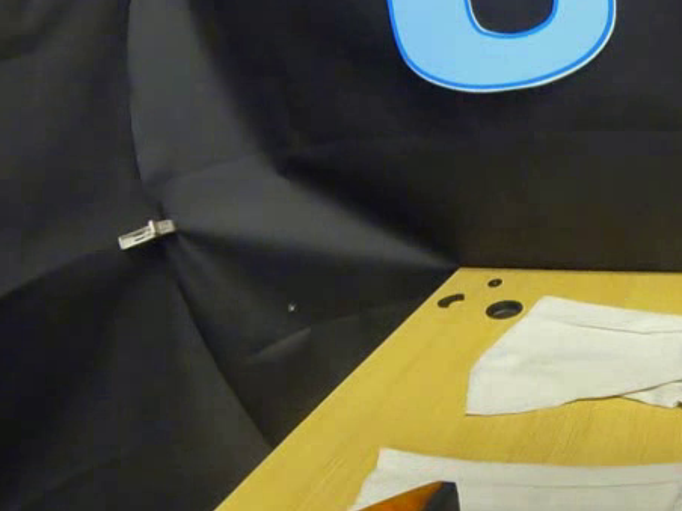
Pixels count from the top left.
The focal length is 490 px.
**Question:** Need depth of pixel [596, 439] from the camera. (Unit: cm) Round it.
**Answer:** approx. 35 cm

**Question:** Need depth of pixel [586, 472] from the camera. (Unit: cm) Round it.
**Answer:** approx. 32 cm

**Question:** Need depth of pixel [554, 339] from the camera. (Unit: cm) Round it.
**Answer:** approx. 51 cm

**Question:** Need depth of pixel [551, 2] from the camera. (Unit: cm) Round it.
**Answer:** approx. 42 cm

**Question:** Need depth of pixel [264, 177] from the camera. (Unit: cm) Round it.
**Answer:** approx. 80 cm

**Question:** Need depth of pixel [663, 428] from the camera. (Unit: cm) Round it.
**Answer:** approx. 32 cm

